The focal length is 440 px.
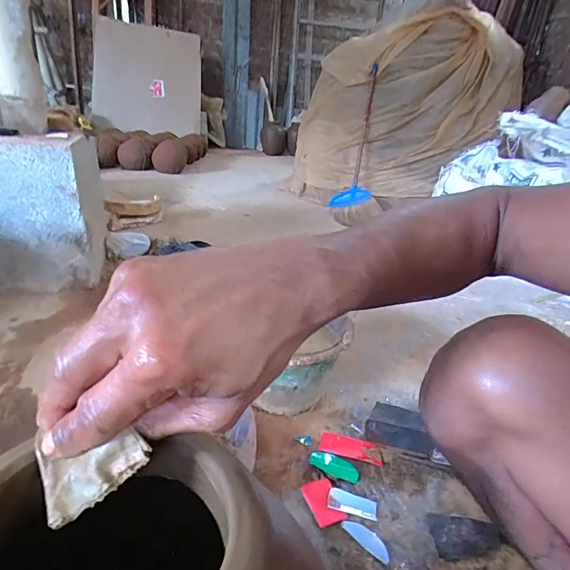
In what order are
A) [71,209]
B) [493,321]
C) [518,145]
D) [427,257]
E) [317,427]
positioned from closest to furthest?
[427,257] < [493,321] < [317,427] < [71,209] < [518,145]

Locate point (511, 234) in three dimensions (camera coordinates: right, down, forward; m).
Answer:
(0.165, -0.037, 0.319)

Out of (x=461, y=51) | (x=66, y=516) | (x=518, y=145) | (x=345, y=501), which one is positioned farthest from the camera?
(x=461, y=51)

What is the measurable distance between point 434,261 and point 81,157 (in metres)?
1.288

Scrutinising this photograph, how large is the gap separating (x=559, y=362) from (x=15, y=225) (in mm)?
1257

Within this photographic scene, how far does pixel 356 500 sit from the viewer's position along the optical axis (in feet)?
2.194

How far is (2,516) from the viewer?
0.225 m

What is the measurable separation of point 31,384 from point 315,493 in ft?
1.977

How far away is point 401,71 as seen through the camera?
1989mm

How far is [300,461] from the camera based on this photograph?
744 mm

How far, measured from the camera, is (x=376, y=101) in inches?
83.60

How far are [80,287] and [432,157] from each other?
5.195 feet

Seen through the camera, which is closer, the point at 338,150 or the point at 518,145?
the point at 518,145

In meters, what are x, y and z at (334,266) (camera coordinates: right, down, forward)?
(0.028, -0.011, 0.246)

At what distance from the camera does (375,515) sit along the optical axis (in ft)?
2.143

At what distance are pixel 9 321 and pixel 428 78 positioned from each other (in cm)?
181.4

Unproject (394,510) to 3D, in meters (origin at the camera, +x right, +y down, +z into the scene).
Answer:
(0.167, 0.344, 0.666)

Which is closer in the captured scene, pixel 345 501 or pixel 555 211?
pixel 555 211

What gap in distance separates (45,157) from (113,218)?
2.024 ft

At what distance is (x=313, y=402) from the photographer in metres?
0.873

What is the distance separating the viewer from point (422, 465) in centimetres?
74.4

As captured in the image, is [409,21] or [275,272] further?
[409,21]

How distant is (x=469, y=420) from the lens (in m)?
0.317
